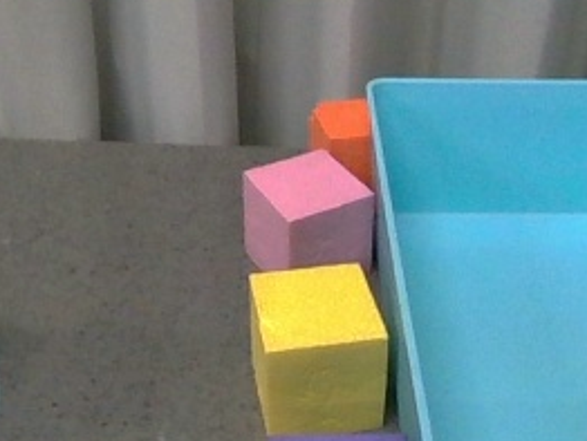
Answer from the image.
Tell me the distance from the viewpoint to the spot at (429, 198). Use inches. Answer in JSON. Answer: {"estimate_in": 24.8}
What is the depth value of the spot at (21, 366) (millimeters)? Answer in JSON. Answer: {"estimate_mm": 503}
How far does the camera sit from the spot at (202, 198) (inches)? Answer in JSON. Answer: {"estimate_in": 25.5}
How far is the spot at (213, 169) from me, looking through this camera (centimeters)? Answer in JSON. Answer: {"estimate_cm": 68.4}
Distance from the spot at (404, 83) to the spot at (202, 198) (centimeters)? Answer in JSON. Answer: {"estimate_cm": 16.8}
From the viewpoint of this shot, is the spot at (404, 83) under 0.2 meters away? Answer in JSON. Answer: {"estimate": false}
